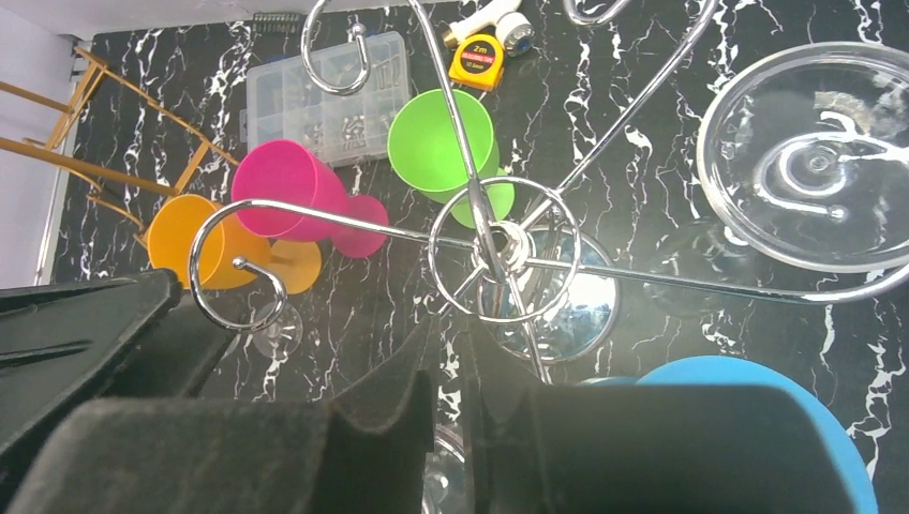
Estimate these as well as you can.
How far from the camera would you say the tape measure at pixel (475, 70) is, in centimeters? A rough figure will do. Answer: 52 cm
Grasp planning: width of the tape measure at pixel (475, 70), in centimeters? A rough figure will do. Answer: 6 cm
